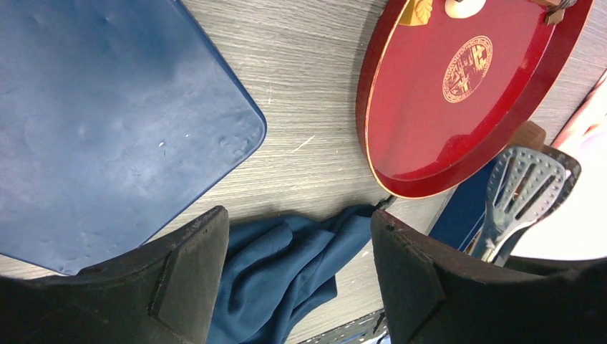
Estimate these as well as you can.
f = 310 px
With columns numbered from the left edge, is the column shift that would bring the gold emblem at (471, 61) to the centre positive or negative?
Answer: negative
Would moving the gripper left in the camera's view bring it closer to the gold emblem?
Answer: no
